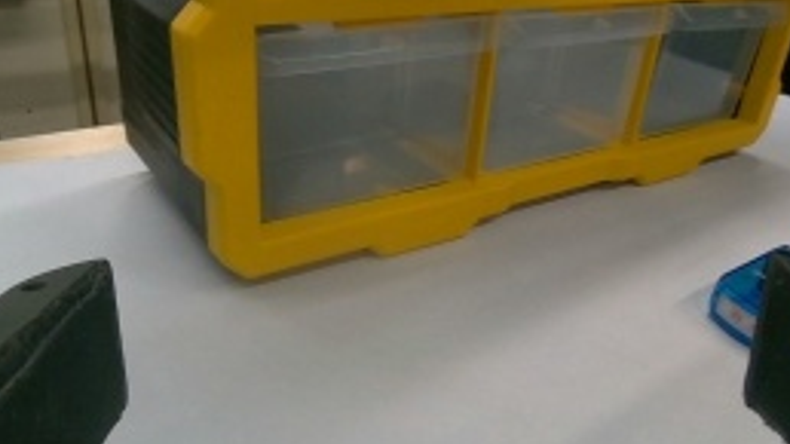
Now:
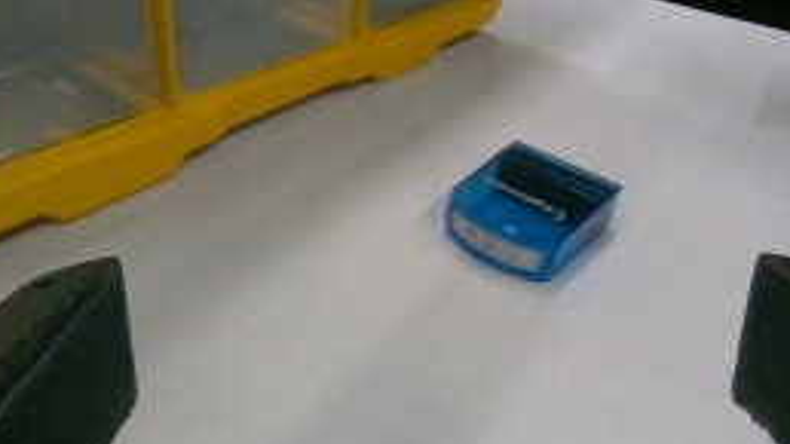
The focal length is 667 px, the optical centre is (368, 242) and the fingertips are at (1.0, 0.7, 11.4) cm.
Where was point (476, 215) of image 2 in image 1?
[745, 302]
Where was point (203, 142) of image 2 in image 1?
[491, 213]
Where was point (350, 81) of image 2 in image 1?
[616, 180]
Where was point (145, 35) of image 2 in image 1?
[465, 122]
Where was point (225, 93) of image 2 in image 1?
[513, 175]
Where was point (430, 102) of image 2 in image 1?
[691, 206]
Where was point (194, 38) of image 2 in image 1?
[497, 128]
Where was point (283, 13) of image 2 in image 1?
[558, 119]
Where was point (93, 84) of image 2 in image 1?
[410, 157]
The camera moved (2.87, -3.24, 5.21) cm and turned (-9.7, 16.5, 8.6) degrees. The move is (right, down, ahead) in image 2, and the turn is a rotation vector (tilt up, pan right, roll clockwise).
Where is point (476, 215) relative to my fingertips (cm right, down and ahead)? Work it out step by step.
In image 1: (745, 302)
Lens distortion: small
Corrected for the turn = (745, 302) rotated by (9.7, -16.5, -8.6) degrees = (519, 150)
Shift in y = 150 - 215 = -65 px
Pixels from centre = 150 - 242 = -92 px
Depth = (focal length · move down - pixels from centre · move ahead) / shift = (667 · (-3.24) - (-92) · 5.21) / (-65) = (-2161.08 - (-479.32)) / (-65) = -1681.76 / (-65) = 25.9 cm
Right of the camera = (x - centre x) · depth / focal length = (476 - 368) · 25.9 / 667 = 4.2 cm
Down from the camera = (y - centre y) · depth / focal length = (215 - 242) · 25.9 / 667 = -1.0 cm
Offset = (right, down, depth) - fingertips = (4.2, -1.0, 25.9) - (1.0, 0.7, 11.4) = (3.2, -1.7, 14.5) cm
Between the fingers? no
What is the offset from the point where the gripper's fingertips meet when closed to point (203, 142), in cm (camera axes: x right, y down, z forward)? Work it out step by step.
In image 1: (491, 213)
Lens distortion: small
Corrected for the turn = (491, 213) rotated by (9.7, -16.5, -8.6) degrees = (284, 95)
Shift in x = 284 - 203 = 81 px
Pixels from centre = 284 - 368 = -84 px
Depth = (focal length · move right - pixels from centre · move ahead) / shift = (667 · 2.87 - (-84) · 5.21) / 81 = (1914.29 - (-437.64)) / 81 = 2351.93 / 81 = 29.0 cm
Right of the camera = (x - centre x) · depth / focal length = (203 - 368) · 29.0 / 667 = -7.2 cm
Down from the camera = (y - centre y) · depth / focal length = (142 - 242) · 29.0 / 667 = -4.3 cm
Offset = (right, down, depth) - fingertips = (-7.2, -4.3, 29.0) - (1.0, 0.7, 11.4) = (-8.2, -5.0, 17.6) cm
Between the fingers? no
